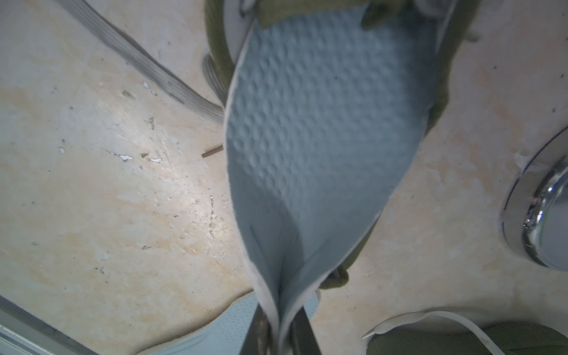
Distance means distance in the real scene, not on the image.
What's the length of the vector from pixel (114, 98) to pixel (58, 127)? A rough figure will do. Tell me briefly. 5 centimetres or so.
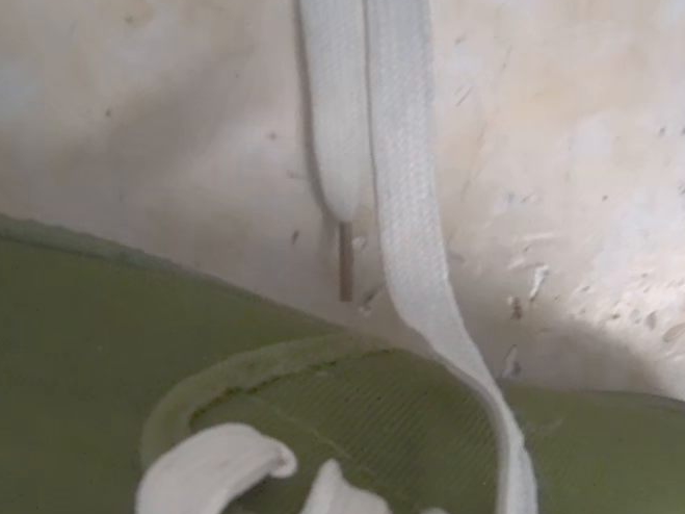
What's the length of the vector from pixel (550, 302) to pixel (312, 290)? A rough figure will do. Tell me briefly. 6 centimetres or so.
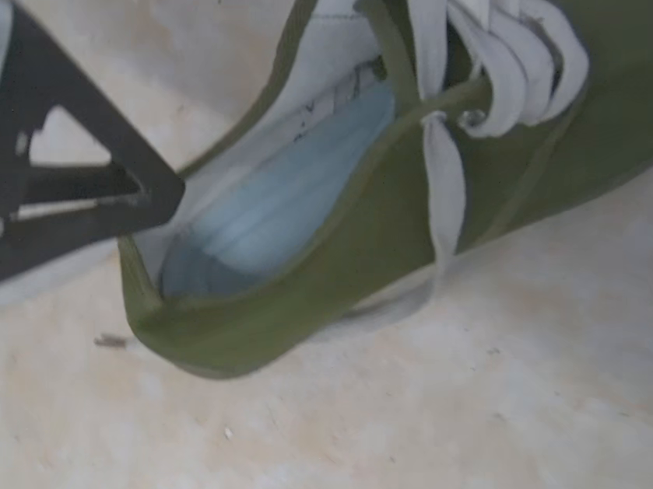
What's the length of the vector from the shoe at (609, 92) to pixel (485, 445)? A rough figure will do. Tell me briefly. 13 centimetres or so.
